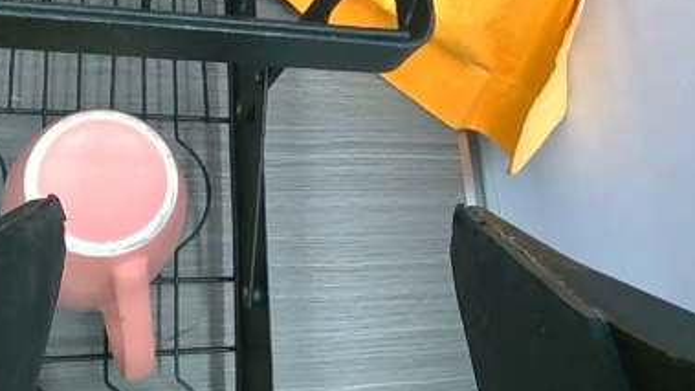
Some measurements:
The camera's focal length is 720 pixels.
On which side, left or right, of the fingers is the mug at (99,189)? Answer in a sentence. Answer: To line up with the mug at (99,189), the gripper must shift left.
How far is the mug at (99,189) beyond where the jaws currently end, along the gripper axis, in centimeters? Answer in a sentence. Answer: The fingertips would draw level with the mug at (99,189) after a forward move of 7.5 cm.
